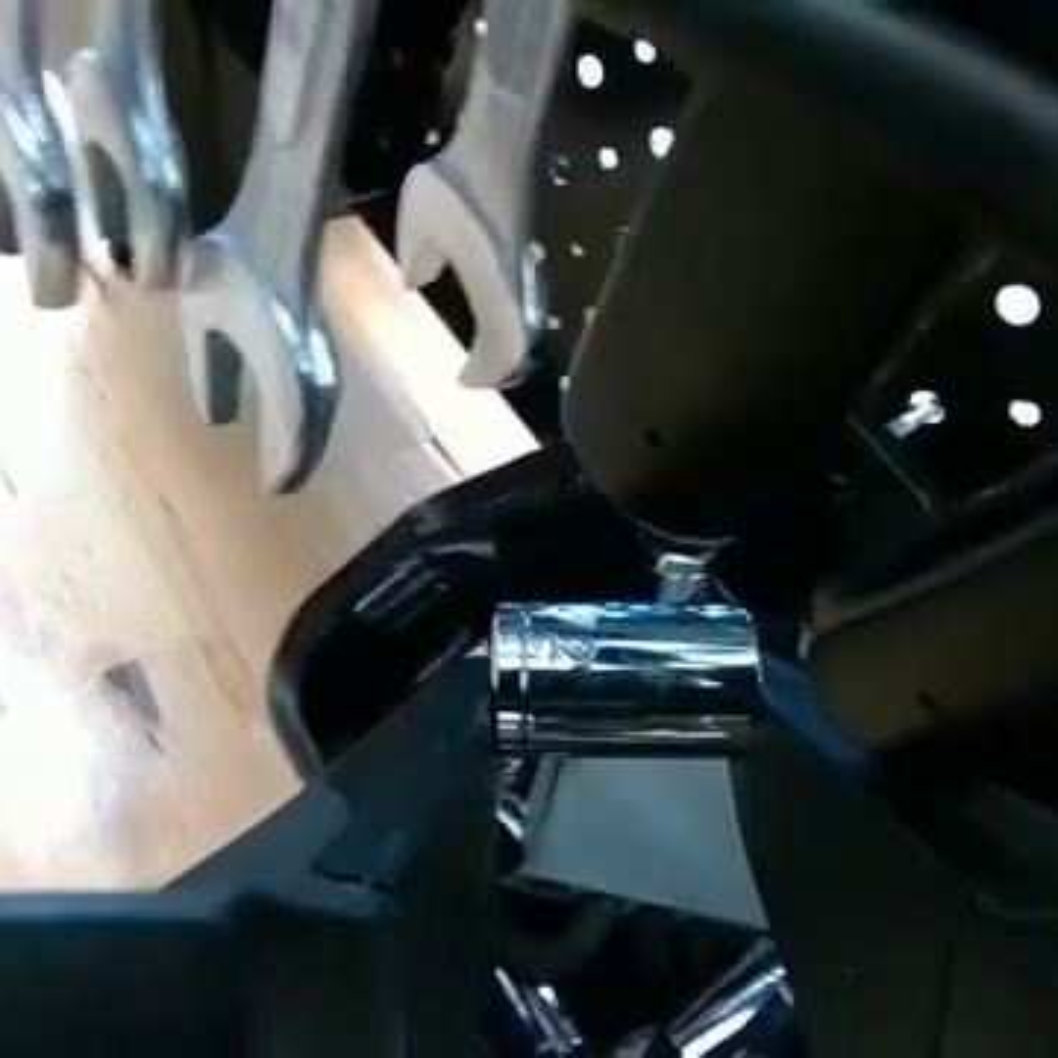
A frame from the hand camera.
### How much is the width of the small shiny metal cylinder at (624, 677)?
0.6 inches.

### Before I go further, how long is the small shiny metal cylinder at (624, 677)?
1.1 inches.

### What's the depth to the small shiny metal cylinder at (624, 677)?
3.8 inches.

